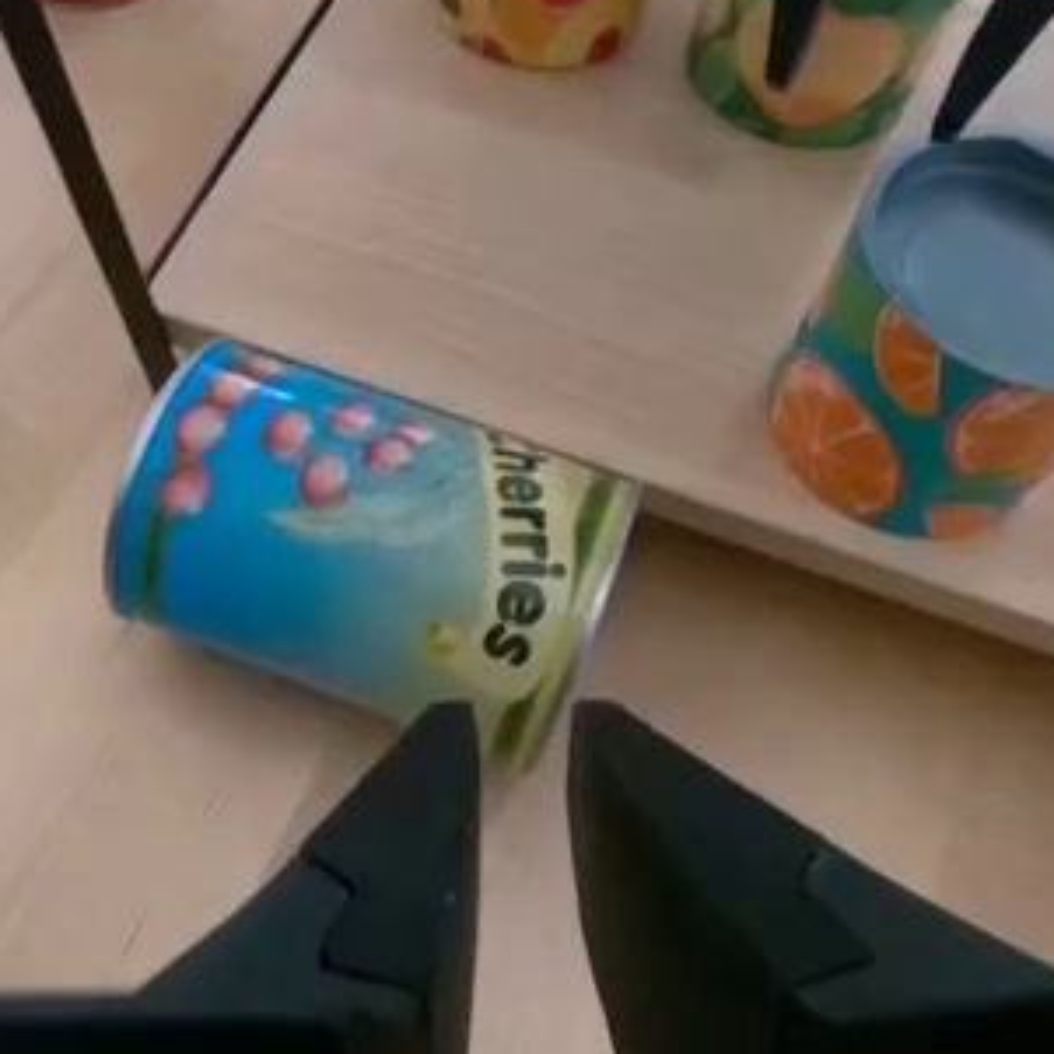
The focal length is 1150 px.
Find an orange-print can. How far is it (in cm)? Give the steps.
Location: (541, 5)
Edge pixels: (439, 8), (642, 8)
Size in the image = 642 - 439 = 203 px
True size ≈ 5.4 cm
Depth = focal length · true size / size in the image = 1150 · 5.4 / 203 = 30.6 cm
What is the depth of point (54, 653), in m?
0.28
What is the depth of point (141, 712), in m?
0.27
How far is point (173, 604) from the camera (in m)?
0.24
